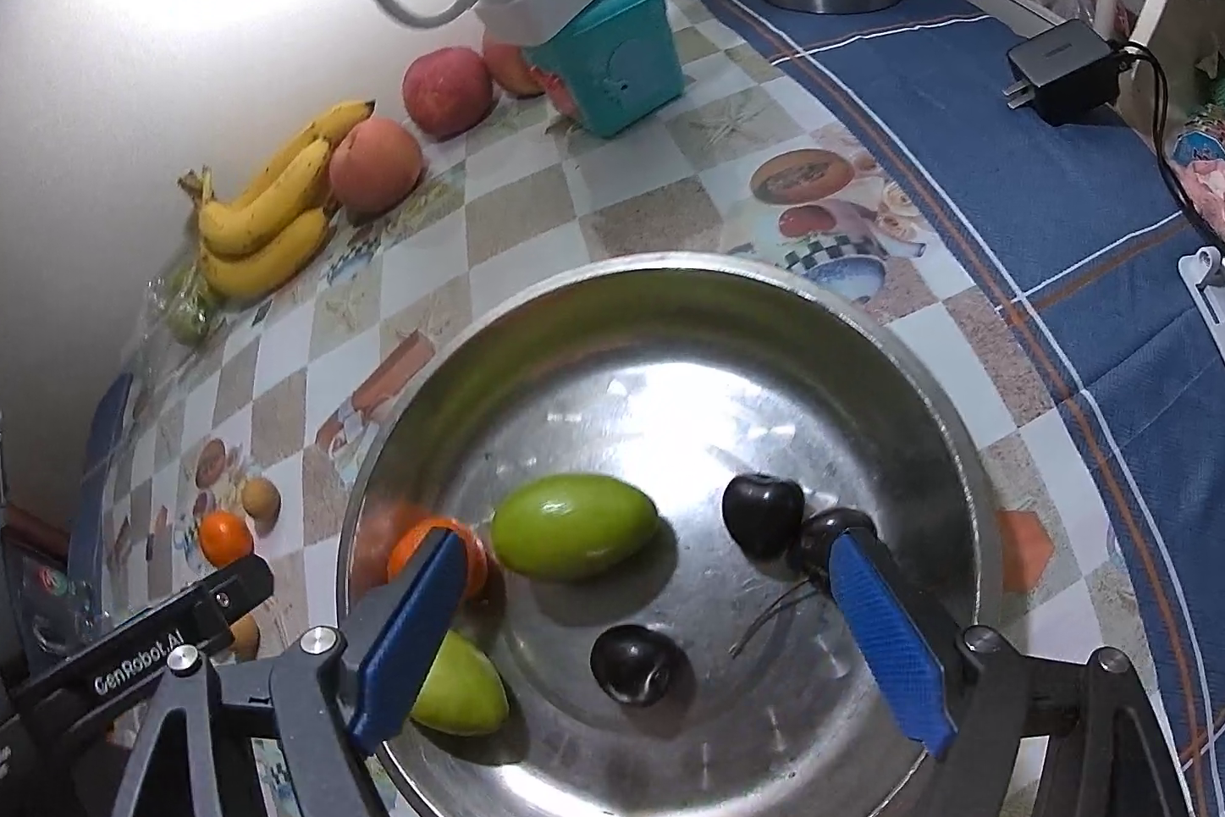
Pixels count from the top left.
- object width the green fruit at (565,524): 1.4 inches
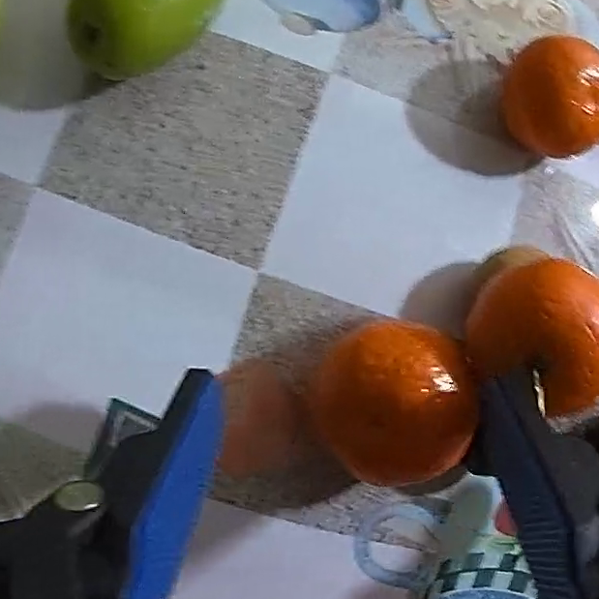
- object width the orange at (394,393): 1.5 inches
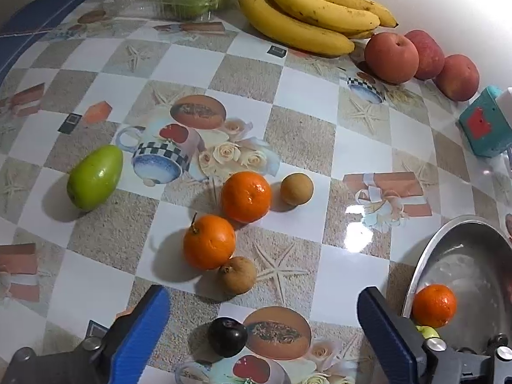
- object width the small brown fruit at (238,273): 1.0 inches
